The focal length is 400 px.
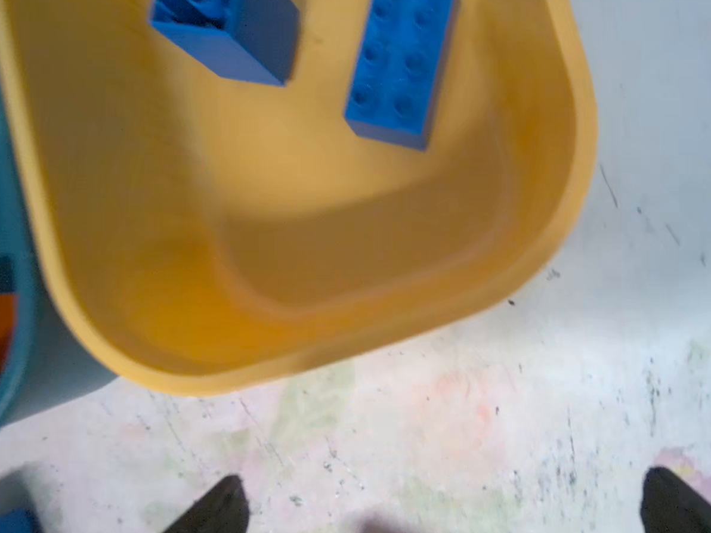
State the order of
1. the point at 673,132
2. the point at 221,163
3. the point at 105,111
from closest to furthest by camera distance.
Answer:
the point at 673,132 < the point at 105,111 < the point at 221,163

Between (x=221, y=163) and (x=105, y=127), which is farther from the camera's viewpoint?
(x=221, y=163)

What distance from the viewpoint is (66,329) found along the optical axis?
0.153m

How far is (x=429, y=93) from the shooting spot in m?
0.150

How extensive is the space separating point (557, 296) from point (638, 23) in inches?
4.45

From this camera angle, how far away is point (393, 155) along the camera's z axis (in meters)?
0.173

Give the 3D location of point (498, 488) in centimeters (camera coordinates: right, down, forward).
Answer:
(6.0, 8.7, 16.0)

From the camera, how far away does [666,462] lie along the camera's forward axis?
0.140 metres

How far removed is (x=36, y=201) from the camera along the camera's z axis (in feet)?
0.467

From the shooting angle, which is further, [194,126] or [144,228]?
[194,126]

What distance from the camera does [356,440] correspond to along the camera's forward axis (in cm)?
18.0

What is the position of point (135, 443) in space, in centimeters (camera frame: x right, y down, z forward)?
(-9.7, 7.6, 21.2)

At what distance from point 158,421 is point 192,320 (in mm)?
73

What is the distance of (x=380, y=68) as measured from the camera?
15.5cm

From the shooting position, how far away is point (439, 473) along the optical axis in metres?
0.168

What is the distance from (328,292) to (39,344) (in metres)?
0.090

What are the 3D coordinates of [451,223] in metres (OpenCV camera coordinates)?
(0.042, -0.017, 0.165)

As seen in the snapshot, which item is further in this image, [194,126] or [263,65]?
[194,126]

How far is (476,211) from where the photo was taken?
0.162 m

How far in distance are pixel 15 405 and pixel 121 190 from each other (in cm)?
7.0

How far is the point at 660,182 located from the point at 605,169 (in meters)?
0.022

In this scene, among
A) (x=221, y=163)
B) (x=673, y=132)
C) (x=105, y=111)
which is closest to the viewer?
(x=673, y=132)

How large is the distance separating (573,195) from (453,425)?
10.9 centimetres
